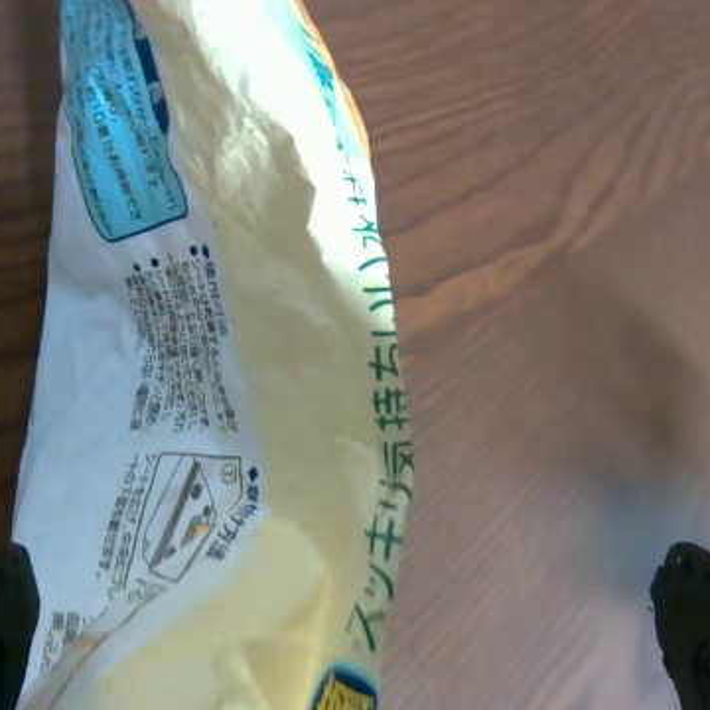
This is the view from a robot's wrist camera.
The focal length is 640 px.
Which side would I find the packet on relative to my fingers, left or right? left
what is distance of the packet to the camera 111 mm
